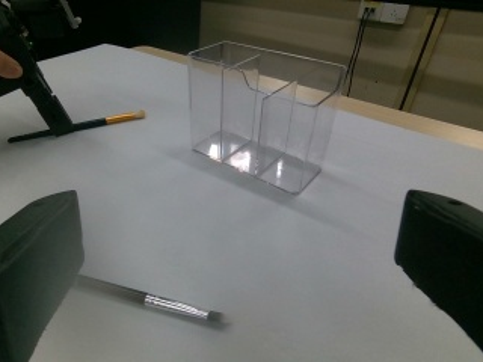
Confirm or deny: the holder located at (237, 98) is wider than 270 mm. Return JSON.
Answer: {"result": false}
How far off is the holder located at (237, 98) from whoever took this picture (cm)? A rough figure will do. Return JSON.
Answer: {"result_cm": 28}
